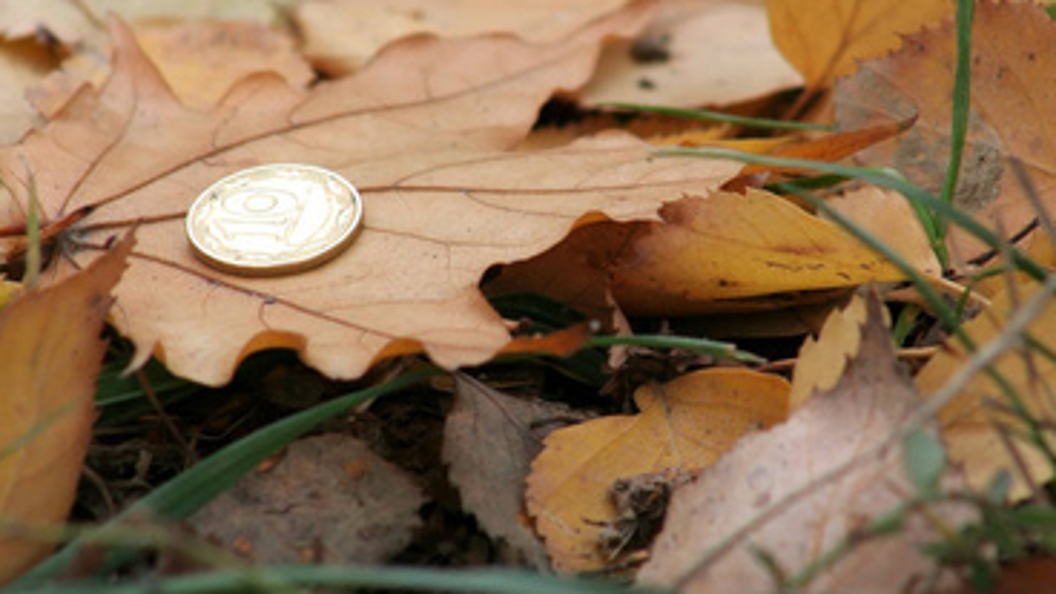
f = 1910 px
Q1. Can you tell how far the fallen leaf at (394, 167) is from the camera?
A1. 25.3 cm

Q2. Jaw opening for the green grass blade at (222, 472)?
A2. 0.4 cm

